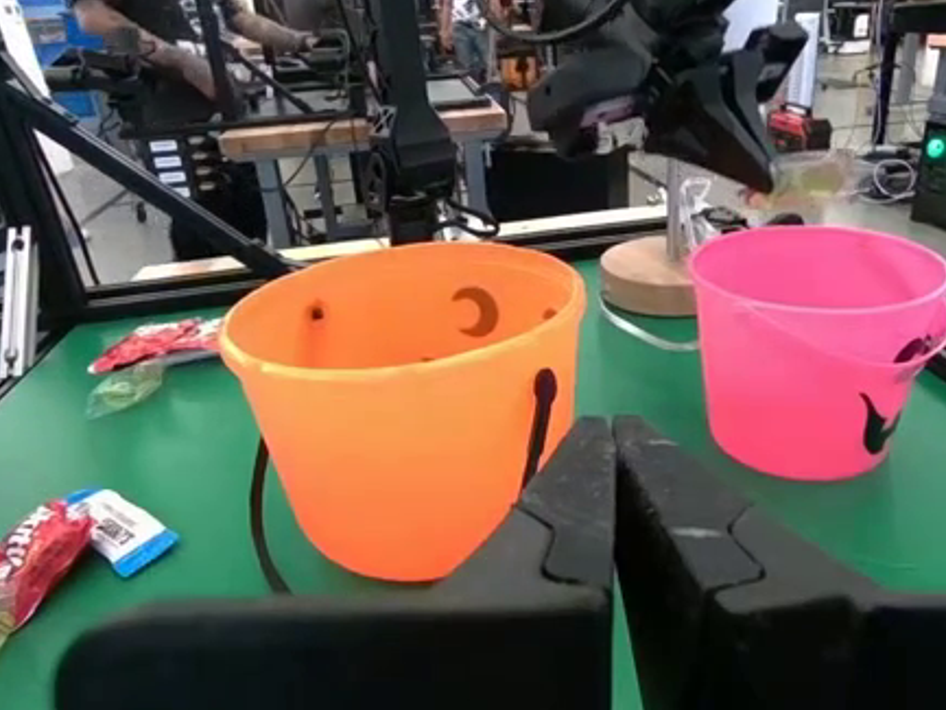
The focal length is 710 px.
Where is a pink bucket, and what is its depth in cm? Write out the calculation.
Location: (816, 350)
Edges: (702, 352), (938, 352)
Apparent span = 938 - 702 = 236 px
True span: about 12.4 cm
Distance from the camera = focal length * true span / apparent span = 710 * 12.4 / 236 = 37.3 cm
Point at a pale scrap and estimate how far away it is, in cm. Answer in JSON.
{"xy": [798, 173], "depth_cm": 40.1}
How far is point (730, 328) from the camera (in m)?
0.390
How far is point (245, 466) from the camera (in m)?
0.467
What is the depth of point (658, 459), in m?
0.087
